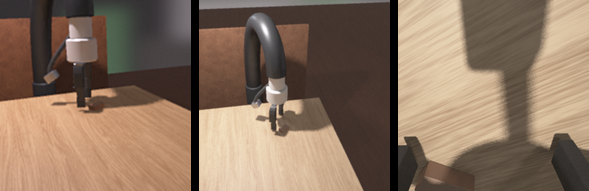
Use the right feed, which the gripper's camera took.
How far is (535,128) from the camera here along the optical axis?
0.102 metres

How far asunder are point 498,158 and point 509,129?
33mm

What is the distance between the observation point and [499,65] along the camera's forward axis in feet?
0.252

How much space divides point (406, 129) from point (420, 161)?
0.117 ft

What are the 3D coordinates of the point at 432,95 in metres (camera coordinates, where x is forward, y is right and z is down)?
(0.084, -0.036, 0.000)

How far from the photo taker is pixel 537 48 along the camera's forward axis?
0.242 feet

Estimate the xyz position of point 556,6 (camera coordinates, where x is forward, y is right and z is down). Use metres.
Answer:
(0.065, 0.027, -0.038)

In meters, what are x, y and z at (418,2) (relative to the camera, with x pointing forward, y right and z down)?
(0.060, -0.032, -0.039)

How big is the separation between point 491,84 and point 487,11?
3.6 cm

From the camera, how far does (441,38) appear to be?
0.068 metres

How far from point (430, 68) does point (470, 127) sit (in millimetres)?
46

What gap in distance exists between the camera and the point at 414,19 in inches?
2.46

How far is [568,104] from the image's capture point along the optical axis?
0.093 m

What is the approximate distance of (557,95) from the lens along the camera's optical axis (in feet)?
0.291

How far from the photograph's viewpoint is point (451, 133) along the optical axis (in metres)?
0.101

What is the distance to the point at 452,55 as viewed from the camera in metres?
0.072
